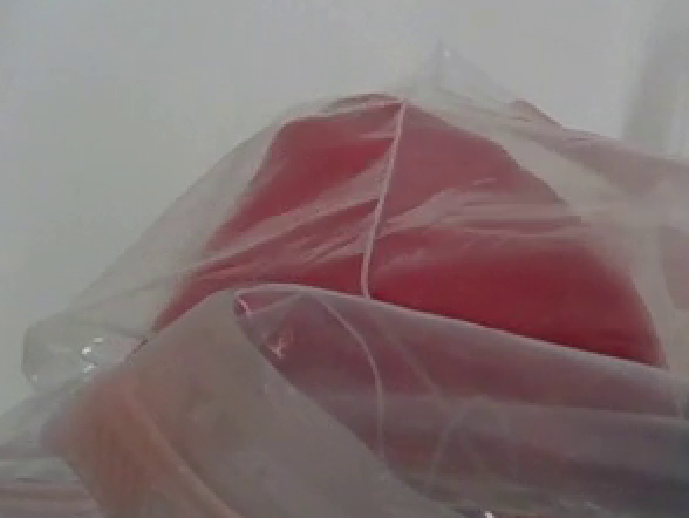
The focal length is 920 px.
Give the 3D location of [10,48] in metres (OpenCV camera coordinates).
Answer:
(-0.158, -0.100, 0.456)

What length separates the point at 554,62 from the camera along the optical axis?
44.0 centimetres

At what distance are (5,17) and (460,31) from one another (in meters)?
0.220

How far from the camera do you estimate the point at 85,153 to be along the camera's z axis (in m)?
0.434

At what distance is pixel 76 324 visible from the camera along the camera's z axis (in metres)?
0.400

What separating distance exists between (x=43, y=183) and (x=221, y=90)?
9.1cm

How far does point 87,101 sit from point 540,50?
0.216m

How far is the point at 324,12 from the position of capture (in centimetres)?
45.5

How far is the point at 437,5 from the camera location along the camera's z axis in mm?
454

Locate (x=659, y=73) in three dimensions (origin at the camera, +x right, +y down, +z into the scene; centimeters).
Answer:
(15.3, -9.0, 43.5)

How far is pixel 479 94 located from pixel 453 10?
0.050 metres

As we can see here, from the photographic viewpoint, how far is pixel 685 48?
1.442ft

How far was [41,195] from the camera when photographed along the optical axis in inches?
16.83

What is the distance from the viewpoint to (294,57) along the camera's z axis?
44.7 cm

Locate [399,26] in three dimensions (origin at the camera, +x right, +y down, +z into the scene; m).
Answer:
(0.027, -0.113, 0.451)

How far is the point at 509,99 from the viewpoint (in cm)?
42.9
